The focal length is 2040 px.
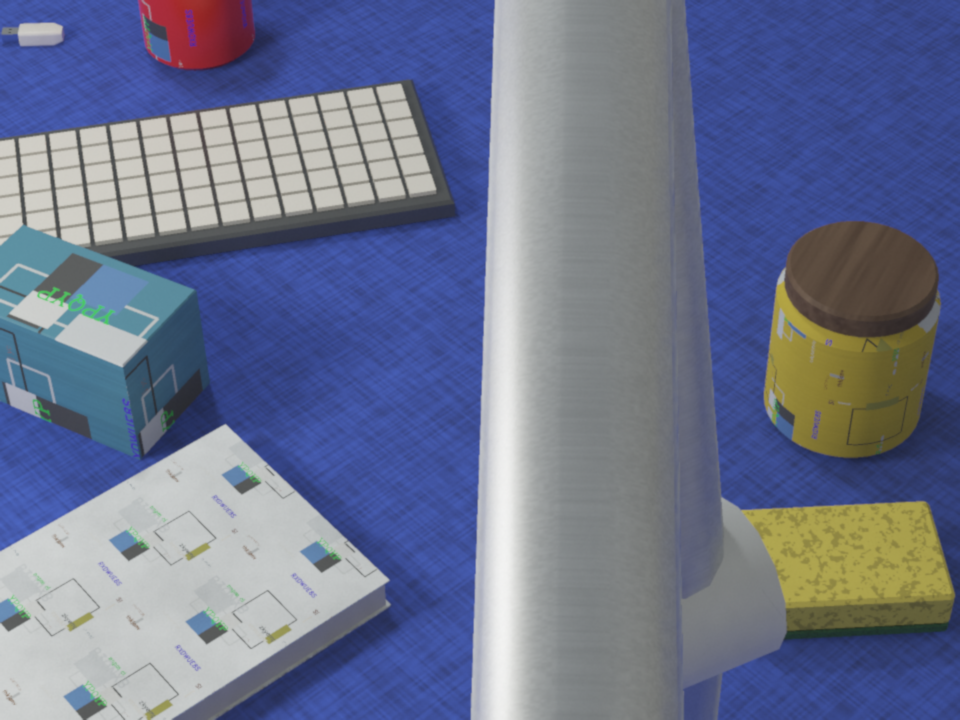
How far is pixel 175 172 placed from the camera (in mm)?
1257

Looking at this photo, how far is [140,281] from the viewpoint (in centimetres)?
109.9

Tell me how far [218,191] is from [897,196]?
1.363ft

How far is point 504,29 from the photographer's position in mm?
566

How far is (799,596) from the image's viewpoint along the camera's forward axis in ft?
3.26

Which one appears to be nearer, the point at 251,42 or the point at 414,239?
the point at 414,239

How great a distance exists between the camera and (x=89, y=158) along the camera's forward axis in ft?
4.15

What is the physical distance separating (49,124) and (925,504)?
24.41 inches

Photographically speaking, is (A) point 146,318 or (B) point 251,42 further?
(B) point 251,42

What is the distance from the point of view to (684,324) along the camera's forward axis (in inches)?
28.03

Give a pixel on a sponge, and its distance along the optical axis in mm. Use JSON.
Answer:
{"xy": [858, 568], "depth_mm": 1005}

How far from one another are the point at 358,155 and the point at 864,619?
45.1cm

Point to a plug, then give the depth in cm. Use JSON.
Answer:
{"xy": [34, 34], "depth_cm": 137.2}

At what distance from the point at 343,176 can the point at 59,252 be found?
0.20 metres

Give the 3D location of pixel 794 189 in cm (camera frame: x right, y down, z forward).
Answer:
(19.4, -10.5, 126.0)

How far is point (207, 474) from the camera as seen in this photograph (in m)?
1.07

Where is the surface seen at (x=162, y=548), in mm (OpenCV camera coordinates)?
(-160, 95, 1030)

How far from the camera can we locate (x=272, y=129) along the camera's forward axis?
4.209ft

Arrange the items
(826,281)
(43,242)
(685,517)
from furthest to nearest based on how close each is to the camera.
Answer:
(43,242), (826,281), (685,517)
